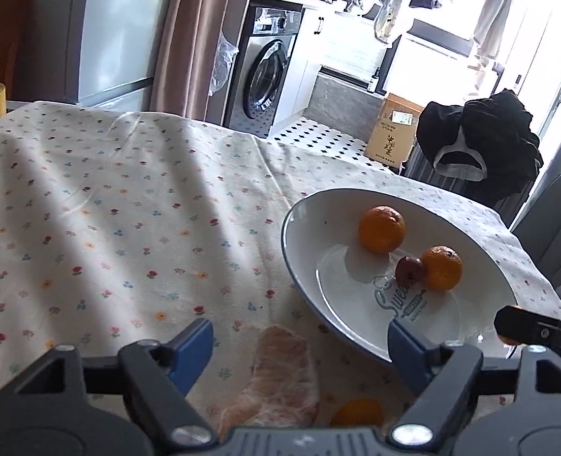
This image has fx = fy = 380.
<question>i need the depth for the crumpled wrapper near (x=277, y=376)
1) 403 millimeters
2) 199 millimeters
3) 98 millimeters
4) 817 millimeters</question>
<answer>2</answer>
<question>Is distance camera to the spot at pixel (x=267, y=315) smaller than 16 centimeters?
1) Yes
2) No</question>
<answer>2</answer>
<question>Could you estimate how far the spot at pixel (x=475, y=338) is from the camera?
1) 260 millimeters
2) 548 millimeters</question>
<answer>1</answer>
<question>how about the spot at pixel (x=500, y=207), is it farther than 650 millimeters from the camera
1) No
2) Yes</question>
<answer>2</answer>
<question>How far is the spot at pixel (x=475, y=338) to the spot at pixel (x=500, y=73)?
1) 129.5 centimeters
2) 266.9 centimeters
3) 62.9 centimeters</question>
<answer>2</answer>
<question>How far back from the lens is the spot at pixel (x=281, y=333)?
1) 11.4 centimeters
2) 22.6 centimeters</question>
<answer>2</answer>
